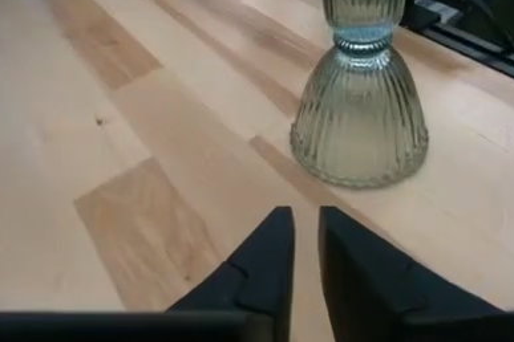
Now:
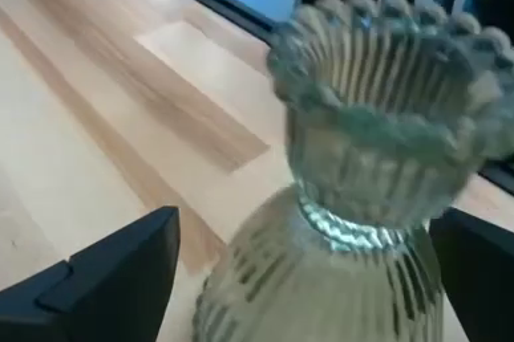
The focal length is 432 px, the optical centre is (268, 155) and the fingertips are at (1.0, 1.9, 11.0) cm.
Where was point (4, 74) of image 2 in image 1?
[166, 31]
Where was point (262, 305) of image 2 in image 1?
[325, 106]
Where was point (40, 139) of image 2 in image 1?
[195, 62]
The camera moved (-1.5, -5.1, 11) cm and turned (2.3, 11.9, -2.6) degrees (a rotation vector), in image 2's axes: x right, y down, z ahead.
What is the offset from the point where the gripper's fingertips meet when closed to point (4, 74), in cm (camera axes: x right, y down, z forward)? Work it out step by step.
Match in image 1: (166, 31)
Lens distortion: small
With the camera's turn undone = (166, 31) rotated by (-2.3, -11.9, 2.6) degrees = (73, 34)
Disparity in x = 73 − 4 = 69 px
Pixels from centre = 73 − 268 = -195 px
Depth = (focal length × move right − pixels from centre × move ahead) ÷ disparity = (432 × (-1.5) − (-195) × 11) ÷ 69 = (-648 − (-2145)) ÷ 69 = 1497 ÷ 69 = 21.7 cm
Right of the camera ≈ -13.5 cm
Down from the camera ≈ -4.1 cm
Offset = (right, down, depth) − fingertips = (-13.5, -4.1, 21.7) − (1.0, 1.9, 11.0) = (-14.5, -6.0, 10.7) cm
If I closed now, would that point be between the fingertips? no
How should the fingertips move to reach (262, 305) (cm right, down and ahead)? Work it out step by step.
Match in image 1: (325, 106)
Lens distortion: small
With the camera's turn undone = (325, 106) rotated by (-2.3, -11.9, 2.6) degrees = (237, 124)
Disparity in y = 124 − 305 = -181 px
Pixels from centre = 124 − 155 = -31 px
Depth = (focal length × move down − pixels from centre × move ahead) ÷ disparity = (432 × (-5.1) − (-31) × 11) ÷ (-181) = (-2203.2 − (-341)) ÷ (-181) = -1862.2 ÷ (-181) = 10.3 cm
Right of the camera = (x − centre x) × depth ÷ focal length = (262 − 268) × 10.3 ÷ 432 = -0.1 cm
Down from the camera = (y − centre y) × depth ÷ focal length = (305 − 155) × 10.3 ÷ 432 = 3.6 cm
Offset = (right, down, depth) − fingertips = (-0.1, 3.6, 10.3) − (1.0, 1.9, 11.0) = (-1.1, 1.7, -0.7) cm
If I closed now, would that point be between the fingertips? maybe
